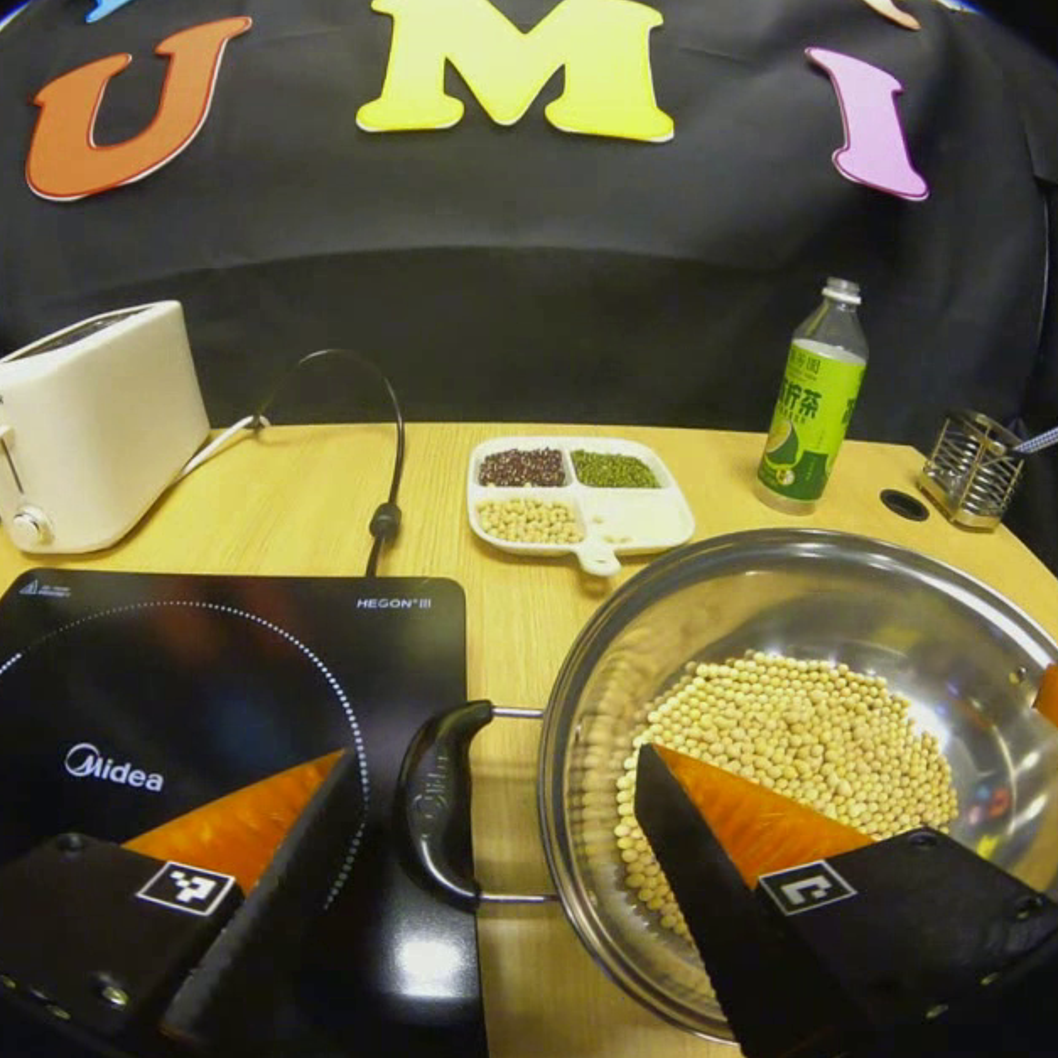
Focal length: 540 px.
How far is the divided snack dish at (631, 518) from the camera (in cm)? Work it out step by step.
Real size ~ 14.2 cm
Edges: (468, 506), (687, 506)
Size in the image = 687 - 468 = 219 px
Distance from the camera = focal length * real size / size in the image = 540 * 14.2 / 219 = 35.0 cm
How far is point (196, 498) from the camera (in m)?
0.36
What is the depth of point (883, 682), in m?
0.21
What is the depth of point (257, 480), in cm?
38.5
